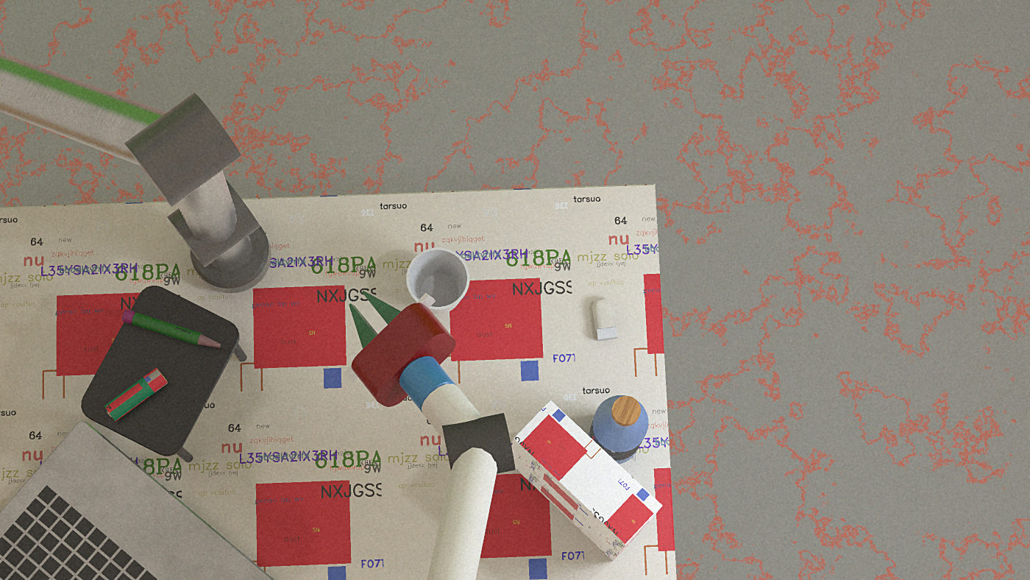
Please report the distance between the lens and the box near (583, 480). Use m. Reply in plain English. Somewhere near 2.18 meters.
From this vantage point, how far off is the marker near (168, 329)? Use m. Reply in plain English. I'd say 2.28 meters.
i need the depth for the plug near (605, 319)
Use m. Reply in plain English. That's 2.42 meters.
Please tell me whether the spot at (986, 191) or the spot at (187, 458) is farther from the camera. Reply in plain English. The farther one is the spot at (986, 191).
Which of the spot at (187, 313) and the spot at (924, 64) is at the greater distance from the camera? Reply in plain English. The farther one is the spot at (924, 64).
